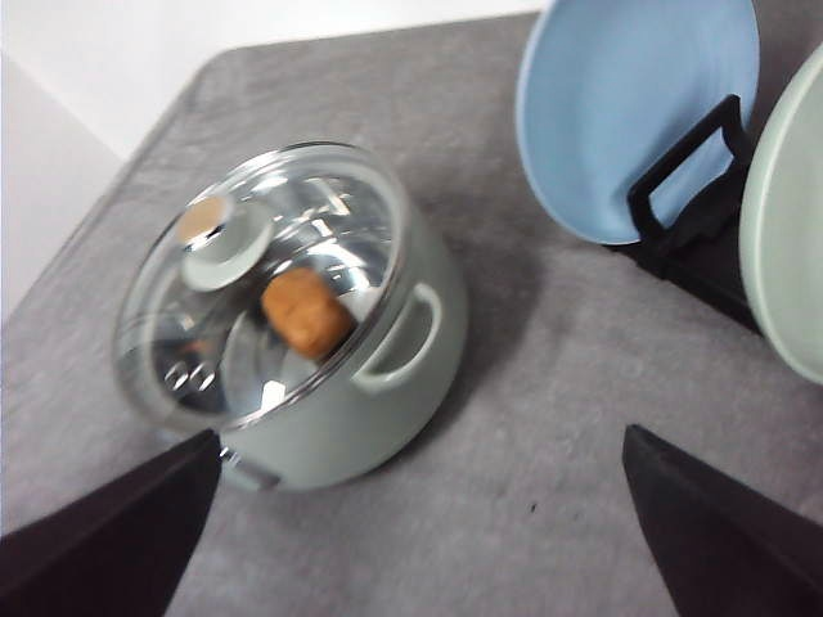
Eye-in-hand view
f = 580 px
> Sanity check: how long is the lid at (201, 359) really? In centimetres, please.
23.6
